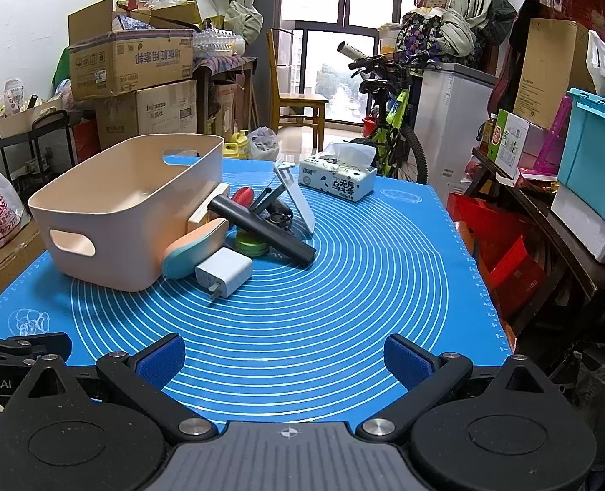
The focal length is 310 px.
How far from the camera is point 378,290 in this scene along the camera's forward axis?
1.271 feet

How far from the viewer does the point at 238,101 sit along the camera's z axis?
72.65 inches

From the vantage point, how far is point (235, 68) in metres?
1.56

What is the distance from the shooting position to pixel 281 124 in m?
2.22

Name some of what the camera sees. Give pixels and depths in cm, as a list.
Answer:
- pale wooden block (206,211): 41.8 cm
- green round tin (250,243): 41.6 cm
- white wall charger (224,277): 34.1 cm
- oval orange-and-teal case (193,249): 34.6 cm
- white phone stand (296,199): 46.4 cm
- tissue box (338,178): 58.6 cm

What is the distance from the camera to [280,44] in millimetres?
2212

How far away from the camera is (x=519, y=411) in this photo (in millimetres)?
51

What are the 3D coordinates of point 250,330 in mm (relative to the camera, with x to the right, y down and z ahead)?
(-54, 90, 318)

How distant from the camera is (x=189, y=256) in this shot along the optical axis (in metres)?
0.35

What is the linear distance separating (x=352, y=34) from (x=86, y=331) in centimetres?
341.0

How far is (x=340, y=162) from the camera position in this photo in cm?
60.6

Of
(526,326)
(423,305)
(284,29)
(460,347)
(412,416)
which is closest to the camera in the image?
(412,416)

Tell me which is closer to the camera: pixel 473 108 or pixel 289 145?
pixel 473 108

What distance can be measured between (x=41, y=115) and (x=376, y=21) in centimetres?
308.1

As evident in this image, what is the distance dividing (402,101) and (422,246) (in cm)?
106.0

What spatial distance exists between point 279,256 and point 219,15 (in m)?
2.12

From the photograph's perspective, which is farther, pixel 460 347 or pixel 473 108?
pixel 473 108

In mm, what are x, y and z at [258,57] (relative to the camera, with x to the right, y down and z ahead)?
(-308, -1390, 1986)
